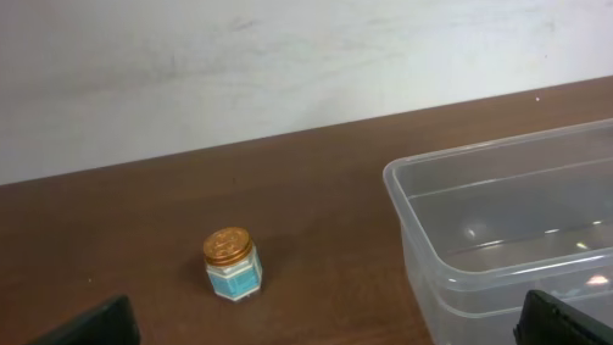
Before the grasp: does the jar at (234, 268) fit within a 8.2 centimetres grip aperture?
yep
What's your best estimate of how long the jar at (234, 268) is in centimeters?
6.0 centimetres
From this vantage point, how far off is the container at (547, 211) in centimeters?
33.8 centimetres
